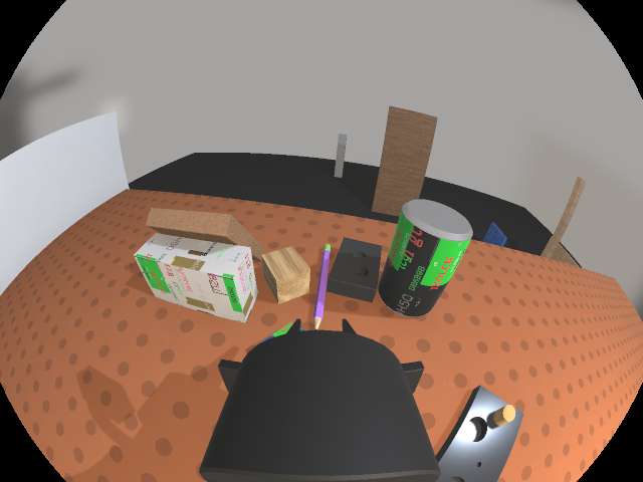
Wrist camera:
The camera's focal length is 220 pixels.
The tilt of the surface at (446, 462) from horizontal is 1°.
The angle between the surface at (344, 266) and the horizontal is 0°.
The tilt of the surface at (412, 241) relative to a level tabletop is 90°.
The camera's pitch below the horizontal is 35°.
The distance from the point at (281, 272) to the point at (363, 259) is 11cm.
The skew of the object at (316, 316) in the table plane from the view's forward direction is 3°.
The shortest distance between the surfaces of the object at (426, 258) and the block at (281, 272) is 8cm.
